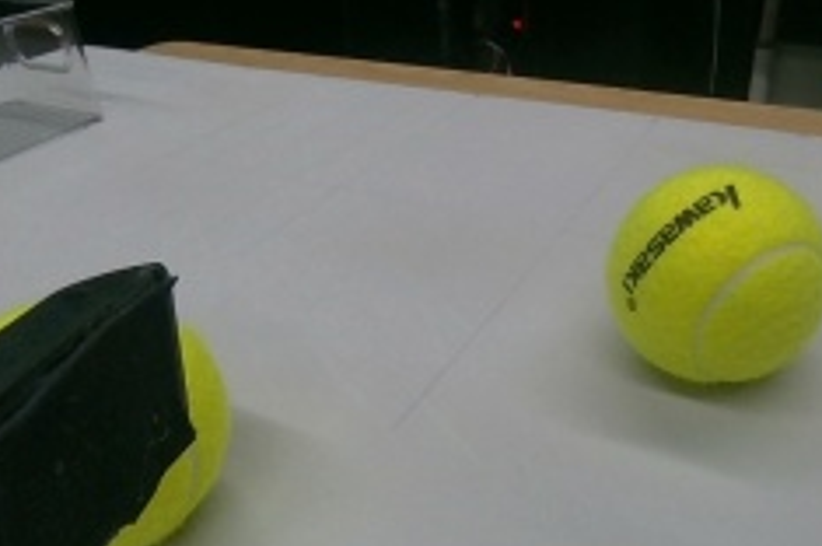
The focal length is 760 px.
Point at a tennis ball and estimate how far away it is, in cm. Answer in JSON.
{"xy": [722, 260], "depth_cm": 20.6}
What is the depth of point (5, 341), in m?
0.07
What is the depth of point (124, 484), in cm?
7.7
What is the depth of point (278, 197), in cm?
37.1
